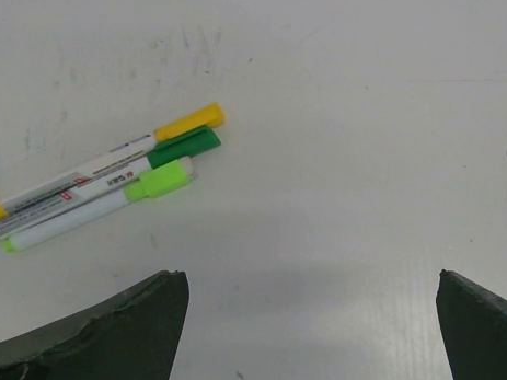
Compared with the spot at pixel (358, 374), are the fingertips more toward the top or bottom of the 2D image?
The fingertips are nearer the top of the 2D image than the spot at pixel (358, 374).

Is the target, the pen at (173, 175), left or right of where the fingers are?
Should be left.

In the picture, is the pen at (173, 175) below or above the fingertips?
In the picture, the pen at (173, 175) is above the fingertips.

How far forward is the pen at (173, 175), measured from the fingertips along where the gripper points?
Approx. 9.5 centimetres.

